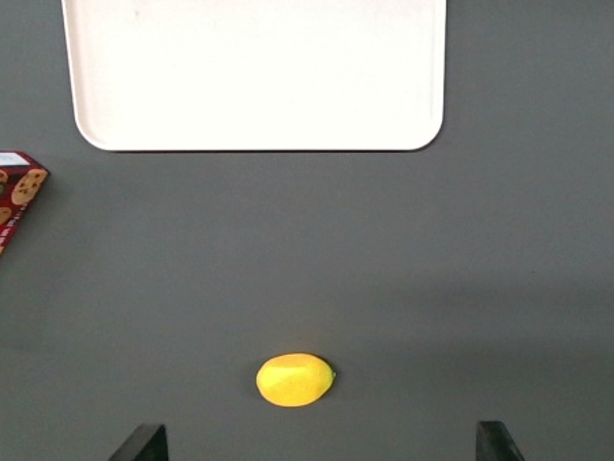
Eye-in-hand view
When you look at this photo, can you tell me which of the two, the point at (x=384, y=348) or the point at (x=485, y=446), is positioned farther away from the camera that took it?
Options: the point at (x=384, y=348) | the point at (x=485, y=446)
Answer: the point at (x=384, y=348)
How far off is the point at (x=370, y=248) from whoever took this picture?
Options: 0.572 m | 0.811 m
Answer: 0.572 m
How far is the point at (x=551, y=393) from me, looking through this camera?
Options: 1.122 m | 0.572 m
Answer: 0.572 m
